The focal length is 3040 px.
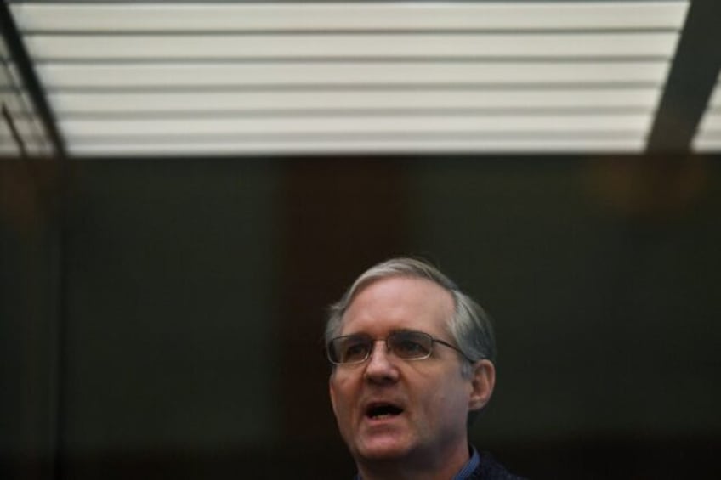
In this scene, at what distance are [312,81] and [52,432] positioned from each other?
2.25 m

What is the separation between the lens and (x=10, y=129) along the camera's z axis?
1310 cm

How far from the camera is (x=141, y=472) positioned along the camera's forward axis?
1482cm

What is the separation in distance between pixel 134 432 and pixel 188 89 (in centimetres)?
199

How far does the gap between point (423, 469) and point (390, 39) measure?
8180 millimetres

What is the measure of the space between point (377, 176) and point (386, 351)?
9.58m

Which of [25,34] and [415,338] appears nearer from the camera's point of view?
[415,338]

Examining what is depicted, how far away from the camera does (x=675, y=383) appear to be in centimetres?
1498

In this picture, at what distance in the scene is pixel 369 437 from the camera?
5.21 m

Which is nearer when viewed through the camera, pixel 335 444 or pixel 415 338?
pixel 415 338

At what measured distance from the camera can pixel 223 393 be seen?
596 inches

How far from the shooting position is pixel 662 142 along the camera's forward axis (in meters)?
14.6

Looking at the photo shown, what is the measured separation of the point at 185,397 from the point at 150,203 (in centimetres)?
100

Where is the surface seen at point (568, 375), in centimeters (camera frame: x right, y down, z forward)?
(104, 67, 1513)

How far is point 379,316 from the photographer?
554cm

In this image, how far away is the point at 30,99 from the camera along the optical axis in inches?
547

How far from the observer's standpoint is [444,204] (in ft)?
49.9

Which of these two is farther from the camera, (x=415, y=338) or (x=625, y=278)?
(x=625, y=278)

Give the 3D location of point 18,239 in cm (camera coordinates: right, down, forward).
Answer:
(-153, 0, 1362)

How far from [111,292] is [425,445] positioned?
1016 cm

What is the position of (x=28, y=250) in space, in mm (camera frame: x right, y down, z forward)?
(-1537, 47, 14062)
